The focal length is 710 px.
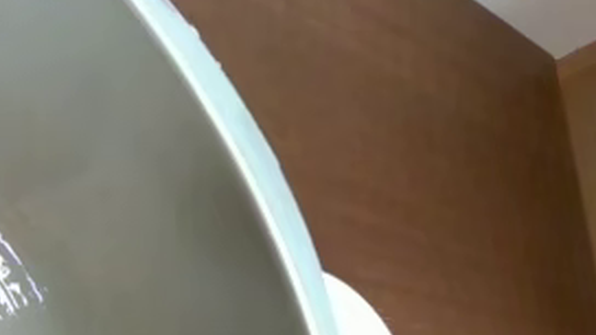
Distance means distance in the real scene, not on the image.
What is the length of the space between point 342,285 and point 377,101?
18.7 centimetres

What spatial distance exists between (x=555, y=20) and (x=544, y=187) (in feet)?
0.662

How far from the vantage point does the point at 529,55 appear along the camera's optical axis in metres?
0.795

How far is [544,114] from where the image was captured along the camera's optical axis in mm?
766

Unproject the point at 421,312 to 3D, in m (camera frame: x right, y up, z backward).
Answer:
(0.090, -0.105, -0.504)

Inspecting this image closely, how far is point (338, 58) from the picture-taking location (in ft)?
1.792

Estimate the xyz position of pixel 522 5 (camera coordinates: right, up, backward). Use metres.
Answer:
(0.242, 0.173, -0.755)

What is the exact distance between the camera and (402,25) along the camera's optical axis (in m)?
0.628

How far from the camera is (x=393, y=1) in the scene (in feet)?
2.074

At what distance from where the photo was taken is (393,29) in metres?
0.616

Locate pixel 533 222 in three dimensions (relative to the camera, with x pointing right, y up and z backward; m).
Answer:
(0.226, -0.053, -0.666)

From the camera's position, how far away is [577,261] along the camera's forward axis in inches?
27.54

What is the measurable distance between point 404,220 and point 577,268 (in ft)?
0.879

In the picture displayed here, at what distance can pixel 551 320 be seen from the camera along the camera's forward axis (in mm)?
623

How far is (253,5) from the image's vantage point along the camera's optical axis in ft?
1.645

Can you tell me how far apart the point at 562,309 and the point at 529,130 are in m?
0.191
